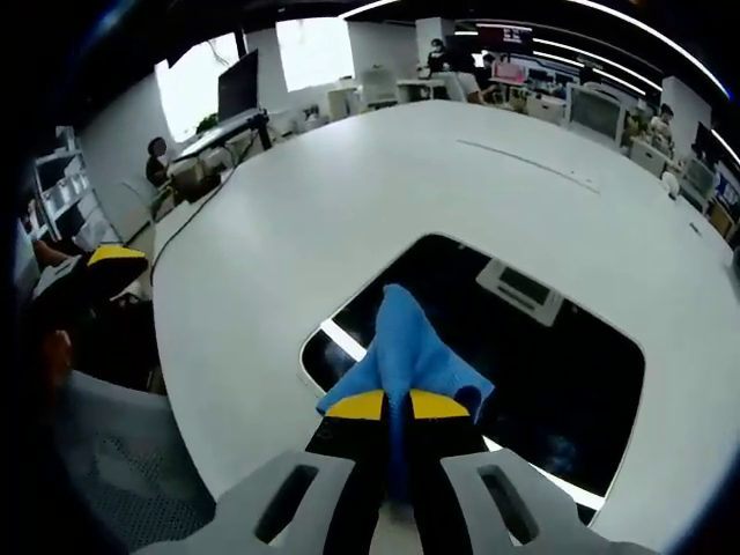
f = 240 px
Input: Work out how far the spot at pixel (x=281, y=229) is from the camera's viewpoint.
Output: 0.257 metres
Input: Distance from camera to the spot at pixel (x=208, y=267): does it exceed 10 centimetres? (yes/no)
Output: yes
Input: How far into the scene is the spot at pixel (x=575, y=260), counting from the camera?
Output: 0.181 metres
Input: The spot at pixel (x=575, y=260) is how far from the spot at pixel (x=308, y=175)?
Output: 0.385 metres
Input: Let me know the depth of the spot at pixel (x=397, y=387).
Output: 0.102 metres
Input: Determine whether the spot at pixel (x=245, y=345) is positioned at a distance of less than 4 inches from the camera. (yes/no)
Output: no
